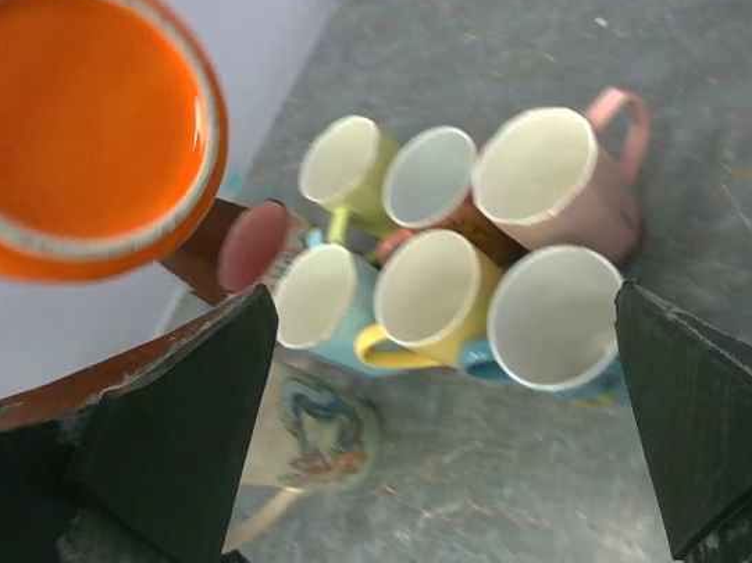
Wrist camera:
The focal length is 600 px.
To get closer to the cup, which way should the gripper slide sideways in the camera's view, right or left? Right
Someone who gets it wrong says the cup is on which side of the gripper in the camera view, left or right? Left
